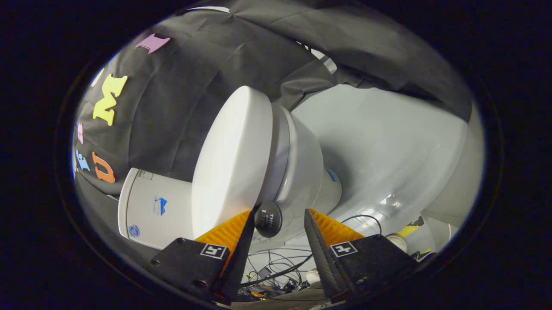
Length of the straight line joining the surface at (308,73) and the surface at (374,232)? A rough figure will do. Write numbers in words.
forty-one inches
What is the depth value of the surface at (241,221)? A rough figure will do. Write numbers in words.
five inches
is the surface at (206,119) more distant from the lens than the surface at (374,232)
yes
